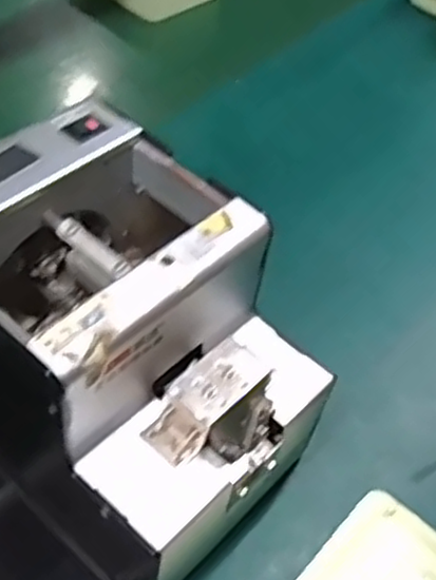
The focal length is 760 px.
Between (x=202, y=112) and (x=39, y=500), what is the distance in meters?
0.374

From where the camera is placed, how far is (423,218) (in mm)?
572

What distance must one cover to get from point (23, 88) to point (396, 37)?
360mm

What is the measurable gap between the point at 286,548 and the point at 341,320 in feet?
0.541

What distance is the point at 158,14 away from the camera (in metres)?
0.745

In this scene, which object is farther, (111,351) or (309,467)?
(309,467)

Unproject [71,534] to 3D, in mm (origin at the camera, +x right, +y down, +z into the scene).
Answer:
(-73, 122, 377)

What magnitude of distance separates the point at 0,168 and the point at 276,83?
0.381m

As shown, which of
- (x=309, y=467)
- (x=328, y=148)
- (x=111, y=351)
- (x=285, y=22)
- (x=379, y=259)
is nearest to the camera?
(x=111, y=351)

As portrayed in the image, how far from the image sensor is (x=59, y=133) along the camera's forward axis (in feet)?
1.181

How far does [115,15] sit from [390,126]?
0.982ft

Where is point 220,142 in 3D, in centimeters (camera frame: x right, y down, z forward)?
(0.2, -11.9, 61.3)

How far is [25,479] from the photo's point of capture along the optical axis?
390mm

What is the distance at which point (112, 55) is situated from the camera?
0.736m

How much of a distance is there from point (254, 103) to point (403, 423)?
0.326 m

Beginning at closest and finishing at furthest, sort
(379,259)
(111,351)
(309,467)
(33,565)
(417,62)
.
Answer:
(111,351)
(33,565)
(309,467)
(379,259)
(417,62)

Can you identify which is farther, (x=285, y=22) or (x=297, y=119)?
(x=285, y=22)

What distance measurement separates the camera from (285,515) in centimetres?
40.0

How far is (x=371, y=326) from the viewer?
0.494 meters

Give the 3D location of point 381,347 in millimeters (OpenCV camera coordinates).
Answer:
(105, 37, 480)

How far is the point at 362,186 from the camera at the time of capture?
581 mm

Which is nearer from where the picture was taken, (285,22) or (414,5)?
(414,5)

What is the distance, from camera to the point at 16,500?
0.384 metres
